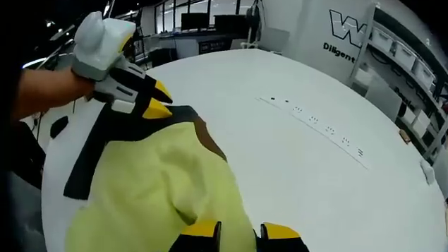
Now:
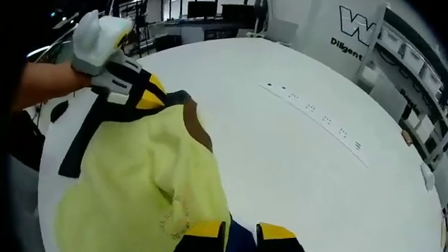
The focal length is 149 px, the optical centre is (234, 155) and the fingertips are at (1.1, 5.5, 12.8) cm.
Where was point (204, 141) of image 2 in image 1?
[220, 154]
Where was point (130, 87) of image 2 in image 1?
[135, 95]
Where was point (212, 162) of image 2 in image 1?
[228, 181]
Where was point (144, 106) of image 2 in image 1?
[151, 115]
